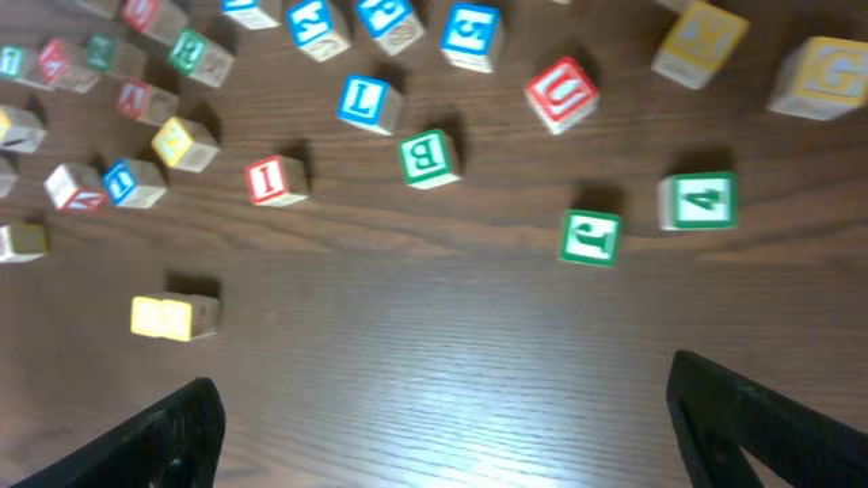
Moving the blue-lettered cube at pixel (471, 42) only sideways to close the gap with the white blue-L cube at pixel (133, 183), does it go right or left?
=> Left
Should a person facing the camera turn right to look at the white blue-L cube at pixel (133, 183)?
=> Yes
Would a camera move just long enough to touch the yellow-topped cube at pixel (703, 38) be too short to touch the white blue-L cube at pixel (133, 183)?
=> Yes
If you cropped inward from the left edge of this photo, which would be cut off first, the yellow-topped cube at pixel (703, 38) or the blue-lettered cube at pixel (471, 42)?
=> The blue-lettered cube
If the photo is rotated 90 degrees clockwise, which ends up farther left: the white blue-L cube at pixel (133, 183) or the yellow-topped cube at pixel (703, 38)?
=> The white blue-L cube
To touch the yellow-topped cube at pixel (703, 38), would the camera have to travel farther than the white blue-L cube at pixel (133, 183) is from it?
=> No
